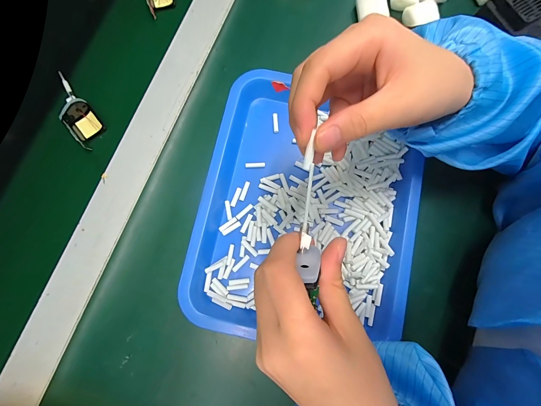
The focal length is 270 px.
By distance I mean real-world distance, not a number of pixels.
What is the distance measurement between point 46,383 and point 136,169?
0.241 m

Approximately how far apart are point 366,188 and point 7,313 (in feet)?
3.629

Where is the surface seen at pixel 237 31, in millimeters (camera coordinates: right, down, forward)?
(-43, -223, 347)

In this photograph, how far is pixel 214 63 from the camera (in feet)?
1.093

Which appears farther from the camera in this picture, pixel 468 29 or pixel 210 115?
pixel 210 115

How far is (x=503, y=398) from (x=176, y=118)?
39.2cm

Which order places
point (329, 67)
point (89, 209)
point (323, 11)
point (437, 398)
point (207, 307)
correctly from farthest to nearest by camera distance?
point (323, 11), point (89, 209), point (207, 307), point (437, 398), point (329, 67)

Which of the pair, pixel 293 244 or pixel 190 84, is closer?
pixel 293 244

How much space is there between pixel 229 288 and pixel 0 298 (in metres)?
0.998

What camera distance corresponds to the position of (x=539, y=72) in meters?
0.173

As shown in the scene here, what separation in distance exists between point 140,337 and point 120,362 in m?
0.028

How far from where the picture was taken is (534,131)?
21.1 cm

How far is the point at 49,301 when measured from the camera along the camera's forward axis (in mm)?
284

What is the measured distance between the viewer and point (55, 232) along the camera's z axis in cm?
106.9

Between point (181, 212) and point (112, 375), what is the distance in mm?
180

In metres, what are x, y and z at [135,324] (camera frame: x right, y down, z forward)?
(-0.147, 0.131, 0.288)

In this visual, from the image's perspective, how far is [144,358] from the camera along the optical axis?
28.0cm

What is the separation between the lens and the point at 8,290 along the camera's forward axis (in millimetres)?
867

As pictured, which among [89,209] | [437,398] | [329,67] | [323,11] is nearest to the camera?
[329,67]

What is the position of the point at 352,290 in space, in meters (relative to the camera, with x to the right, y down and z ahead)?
(0.086, 0.091, 0.280)

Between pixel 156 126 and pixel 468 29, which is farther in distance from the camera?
pixel 156 126

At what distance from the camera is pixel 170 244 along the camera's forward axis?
12.10 inches

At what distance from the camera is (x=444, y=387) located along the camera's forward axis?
0.178m
